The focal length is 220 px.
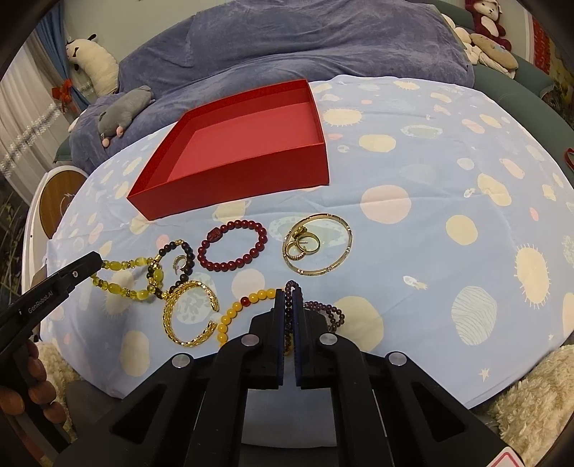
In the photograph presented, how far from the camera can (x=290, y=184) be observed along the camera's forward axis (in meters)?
0.22

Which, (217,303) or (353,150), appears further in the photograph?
(353,150)

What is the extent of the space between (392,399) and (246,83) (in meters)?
1.01

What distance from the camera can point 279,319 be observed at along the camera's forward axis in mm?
95

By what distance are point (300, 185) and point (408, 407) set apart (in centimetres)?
20.7

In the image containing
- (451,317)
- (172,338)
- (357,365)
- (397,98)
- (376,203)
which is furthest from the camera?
(397,98)

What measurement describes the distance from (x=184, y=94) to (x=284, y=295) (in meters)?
1.19

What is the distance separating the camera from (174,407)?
0.04 metres

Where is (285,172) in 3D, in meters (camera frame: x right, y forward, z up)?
(-0.003, 0.206, 0.066)

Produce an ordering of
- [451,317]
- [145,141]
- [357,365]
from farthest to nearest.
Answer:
[145,141] → [451,317] → [357,365]

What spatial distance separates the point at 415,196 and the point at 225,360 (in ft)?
0.69

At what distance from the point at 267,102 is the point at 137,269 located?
0.35 m

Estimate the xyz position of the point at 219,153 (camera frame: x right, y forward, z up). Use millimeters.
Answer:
(-104, 307, 133)

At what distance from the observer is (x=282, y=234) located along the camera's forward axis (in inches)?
7.85

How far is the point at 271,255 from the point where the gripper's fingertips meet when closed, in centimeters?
6.8

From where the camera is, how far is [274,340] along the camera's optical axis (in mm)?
83

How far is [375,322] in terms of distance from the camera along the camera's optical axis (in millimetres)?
141

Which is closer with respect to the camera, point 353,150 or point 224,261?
point 224,261

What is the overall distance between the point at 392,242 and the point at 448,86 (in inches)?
20.80

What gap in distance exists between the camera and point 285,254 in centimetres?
18.7

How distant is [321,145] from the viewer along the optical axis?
0.18 m

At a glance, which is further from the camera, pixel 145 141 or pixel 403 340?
pixel 145 141

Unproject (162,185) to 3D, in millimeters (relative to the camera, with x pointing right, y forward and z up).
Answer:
(-138, 210, 62)

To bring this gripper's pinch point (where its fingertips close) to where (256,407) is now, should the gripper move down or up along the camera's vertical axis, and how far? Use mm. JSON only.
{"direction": "down", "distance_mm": 80}

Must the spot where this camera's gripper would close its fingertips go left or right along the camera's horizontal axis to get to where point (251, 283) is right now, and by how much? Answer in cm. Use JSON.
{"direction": "left", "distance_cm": 3.1}

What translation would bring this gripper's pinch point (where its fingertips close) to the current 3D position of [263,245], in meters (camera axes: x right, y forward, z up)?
(-0.023, 0.066, 0.033)

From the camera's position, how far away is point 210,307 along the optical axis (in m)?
0.17
